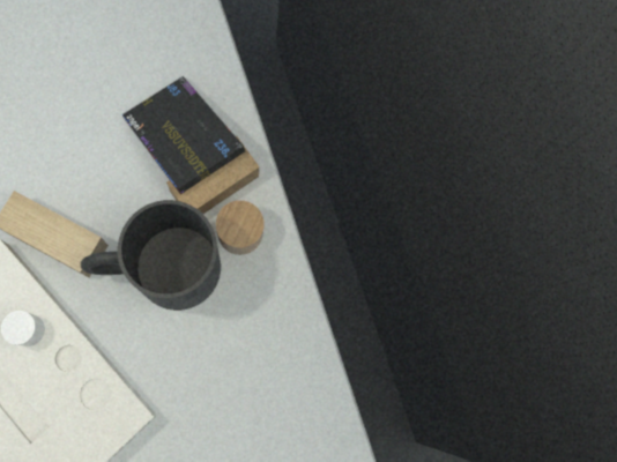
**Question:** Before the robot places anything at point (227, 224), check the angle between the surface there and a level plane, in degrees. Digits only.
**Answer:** 0

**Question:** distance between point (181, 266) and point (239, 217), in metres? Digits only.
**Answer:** 0.07

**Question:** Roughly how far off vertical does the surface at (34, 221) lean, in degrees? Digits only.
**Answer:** 90

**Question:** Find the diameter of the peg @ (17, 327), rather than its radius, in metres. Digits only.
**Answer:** 0.03

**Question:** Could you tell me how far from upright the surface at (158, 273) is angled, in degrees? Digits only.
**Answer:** 90

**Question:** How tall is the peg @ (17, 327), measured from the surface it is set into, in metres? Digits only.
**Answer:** 0.03

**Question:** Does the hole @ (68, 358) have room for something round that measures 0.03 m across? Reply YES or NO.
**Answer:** NO.

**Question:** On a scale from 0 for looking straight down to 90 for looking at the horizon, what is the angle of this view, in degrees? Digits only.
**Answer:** 12

